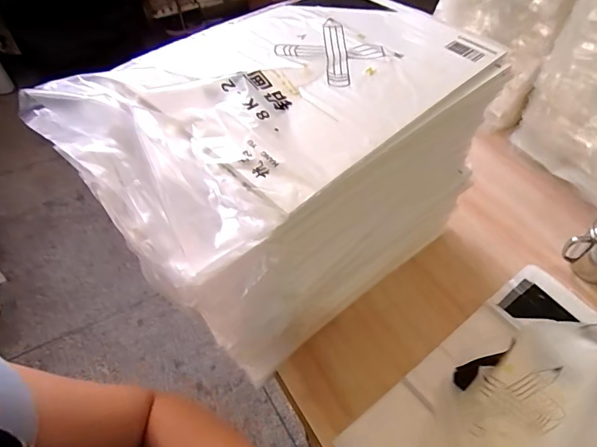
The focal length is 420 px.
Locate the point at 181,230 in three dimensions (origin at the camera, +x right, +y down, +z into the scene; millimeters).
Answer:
(-84, 7, 319)

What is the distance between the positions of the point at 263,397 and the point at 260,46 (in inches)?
44.35

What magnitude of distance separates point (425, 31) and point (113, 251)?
153.3 centimetres

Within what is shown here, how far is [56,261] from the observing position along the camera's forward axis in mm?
1709

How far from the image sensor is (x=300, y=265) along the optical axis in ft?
1.423

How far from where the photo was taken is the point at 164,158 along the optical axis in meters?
0.378

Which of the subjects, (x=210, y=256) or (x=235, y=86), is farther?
(x=235, y=86)

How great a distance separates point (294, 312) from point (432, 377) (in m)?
0.237

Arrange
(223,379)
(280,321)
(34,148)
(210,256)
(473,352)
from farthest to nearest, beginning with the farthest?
1. (34,148)
2. (223,379)
3. (473,352)
4. (280,321)
5. (210,256)

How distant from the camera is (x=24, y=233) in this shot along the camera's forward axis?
1.763 m

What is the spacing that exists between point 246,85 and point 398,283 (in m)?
0.472

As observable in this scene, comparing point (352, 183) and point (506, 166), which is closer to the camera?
point (352, 183)

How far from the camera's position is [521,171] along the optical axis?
873 millimetres

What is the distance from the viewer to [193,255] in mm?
308

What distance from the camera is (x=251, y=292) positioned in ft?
1.310

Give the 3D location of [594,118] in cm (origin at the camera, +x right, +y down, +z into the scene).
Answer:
(53.1, -18.9, 71.5)

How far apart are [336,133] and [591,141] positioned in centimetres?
61.1

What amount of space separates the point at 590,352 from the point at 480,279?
0.295m

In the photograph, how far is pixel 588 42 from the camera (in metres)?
0.671

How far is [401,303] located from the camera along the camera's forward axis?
74.9cm

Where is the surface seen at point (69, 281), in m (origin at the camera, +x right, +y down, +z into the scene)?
(-0.797, 0.213, 1.560)

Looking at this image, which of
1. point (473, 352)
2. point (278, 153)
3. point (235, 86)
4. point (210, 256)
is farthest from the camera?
point (473, 352)

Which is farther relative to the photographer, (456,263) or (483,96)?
(456,263)
